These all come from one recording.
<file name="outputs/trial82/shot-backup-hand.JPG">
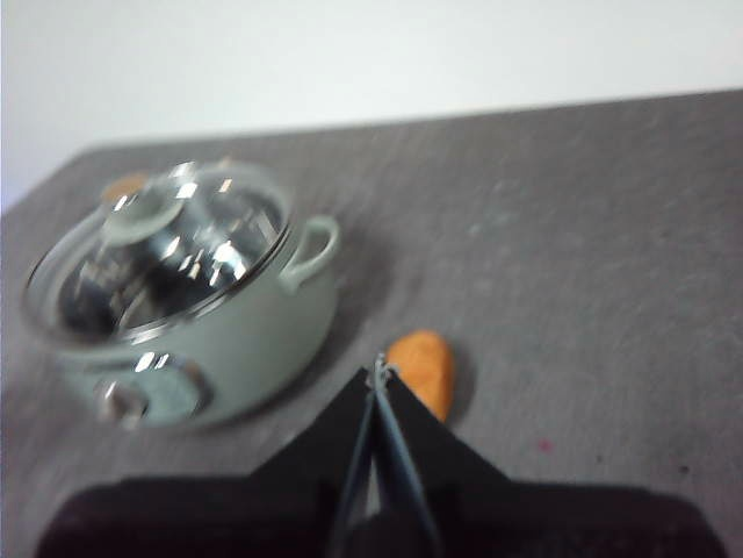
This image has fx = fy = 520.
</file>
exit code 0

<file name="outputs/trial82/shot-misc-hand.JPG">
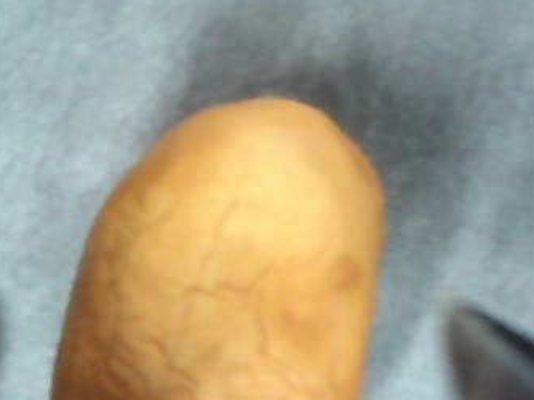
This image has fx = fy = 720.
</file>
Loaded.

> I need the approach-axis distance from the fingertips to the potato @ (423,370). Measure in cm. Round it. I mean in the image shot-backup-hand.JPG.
22
